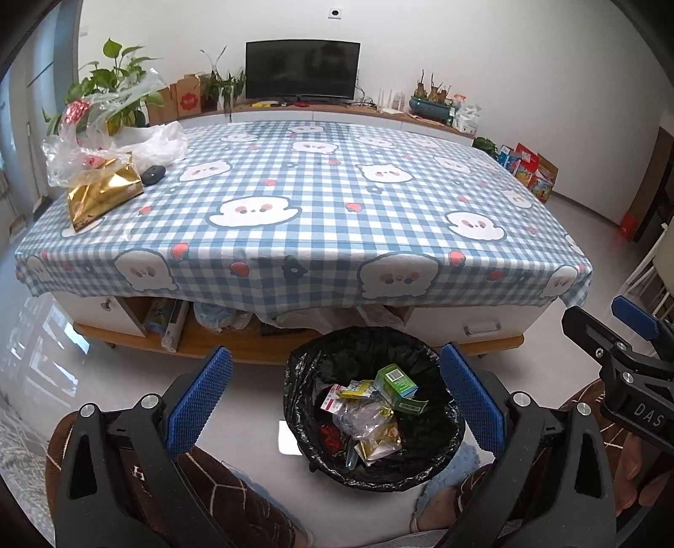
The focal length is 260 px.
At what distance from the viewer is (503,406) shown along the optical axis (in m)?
0.061

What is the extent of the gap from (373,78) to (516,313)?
169.6 cm

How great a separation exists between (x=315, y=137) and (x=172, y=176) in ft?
1.138

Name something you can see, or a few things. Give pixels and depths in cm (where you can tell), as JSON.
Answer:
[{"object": "bin", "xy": [374, 426], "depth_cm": 43.1}, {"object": "green carton", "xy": [396, 380], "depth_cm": 45.6}, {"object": "gold bag", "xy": [100, 192]}]

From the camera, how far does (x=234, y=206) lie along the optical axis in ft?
1.098

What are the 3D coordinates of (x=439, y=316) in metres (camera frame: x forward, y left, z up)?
(0.455, -0.196, -0.075)

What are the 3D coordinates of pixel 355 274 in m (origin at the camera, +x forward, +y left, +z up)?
(0.306, -0.024, 0.003)

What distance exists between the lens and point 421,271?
0.309 meters

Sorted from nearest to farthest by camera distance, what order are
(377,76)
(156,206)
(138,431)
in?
(138,431)
(156,206)
(377,76)

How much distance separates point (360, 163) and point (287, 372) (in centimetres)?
39.5

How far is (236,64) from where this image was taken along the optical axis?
48.17 inches

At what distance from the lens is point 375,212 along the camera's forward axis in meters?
0.352

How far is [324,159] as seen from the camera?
0.466 m

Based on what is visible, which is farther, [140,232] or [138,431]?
[140,232]

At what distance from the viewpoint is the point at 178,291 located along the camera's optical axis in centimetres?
31.2

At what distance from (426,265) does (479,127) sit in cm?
209.1

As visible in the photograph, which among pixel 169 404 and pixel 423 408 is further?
pixel 423 408

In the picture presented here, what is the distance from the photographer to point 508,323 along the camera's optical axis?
1.685ft
